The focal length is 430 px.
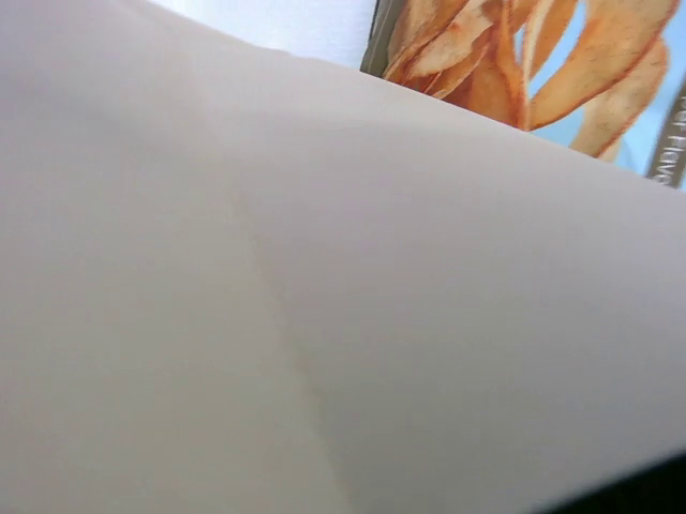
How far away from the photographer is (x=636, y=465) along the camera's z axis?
49 millimetres

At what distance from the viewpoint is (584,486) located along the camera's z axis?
0.057 m

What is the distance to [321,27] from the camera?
0.848ft

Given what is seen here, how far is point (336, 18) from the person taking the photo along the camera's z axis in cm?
25.4

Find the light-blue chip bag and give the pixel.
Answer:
(515, 54)

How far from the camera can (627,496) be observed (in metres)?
0.050

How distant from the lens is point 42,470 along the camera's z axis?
0.057 metres
